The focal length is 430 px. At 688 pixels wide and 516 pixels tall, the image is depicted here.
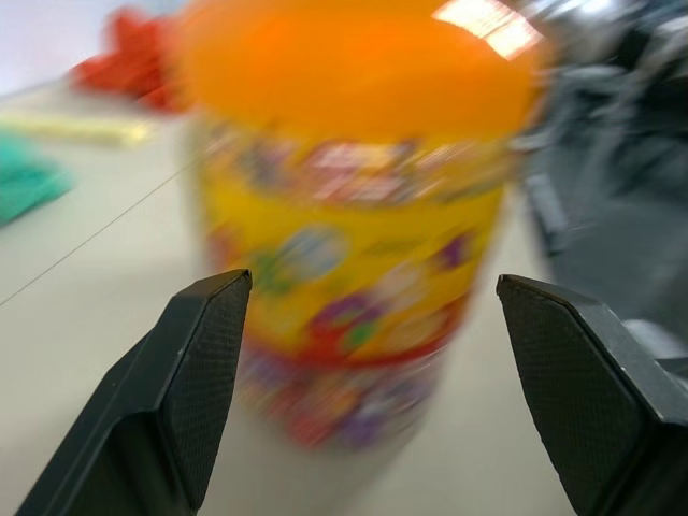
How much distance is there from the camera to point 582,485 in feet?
0.223

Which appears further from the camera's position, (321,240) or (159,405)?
(321,240)

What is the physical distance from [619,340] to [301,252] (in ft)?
0.250

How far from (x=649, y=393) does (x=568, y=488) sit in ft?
0.082

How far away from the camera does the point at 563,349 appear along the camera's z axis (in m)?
0.074

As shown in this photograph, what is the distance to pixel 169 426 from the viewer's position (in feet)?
0.190

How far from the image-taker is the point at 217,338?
0.077m

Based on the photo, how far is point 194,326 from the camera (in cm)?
6.8

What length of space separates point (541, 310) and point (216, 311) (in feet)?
0.204

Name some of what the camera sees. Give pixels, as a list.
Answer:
- jar (355, 215)

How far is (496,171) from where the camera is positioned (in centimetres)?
11.4

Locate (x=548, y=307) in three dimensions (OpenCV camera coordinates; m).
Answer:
(0.039, 0.009, 0.080)

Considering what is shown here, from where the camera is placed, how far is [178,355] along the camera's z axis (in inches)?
2.46

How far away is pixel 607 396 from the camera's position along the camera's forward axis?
62 millimetres

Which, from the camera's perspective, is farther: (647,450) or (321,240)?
(321,240)

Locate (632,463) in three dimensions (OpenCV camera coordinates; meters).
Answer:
(0.041, 0.029, 0.059)
